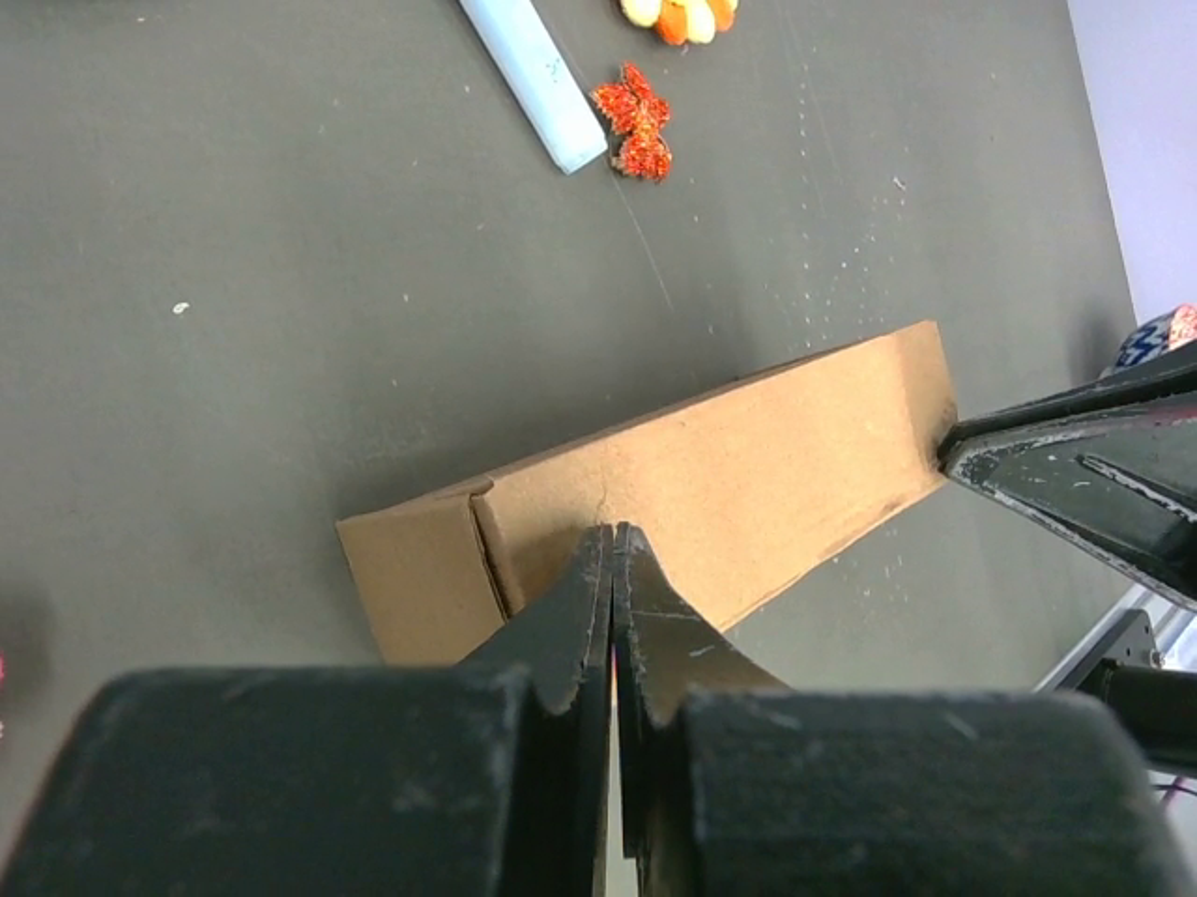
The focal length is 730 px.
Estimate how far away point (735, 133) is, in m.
0.331
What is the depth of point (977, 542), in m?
0.420
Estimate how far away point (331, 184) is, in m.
0.220
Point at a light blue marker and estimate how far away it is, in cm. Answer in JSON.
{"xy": [509, 27], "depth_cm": 24.6}
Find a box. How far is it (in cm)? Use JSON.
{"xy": [762, 475], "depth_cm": 18.3}
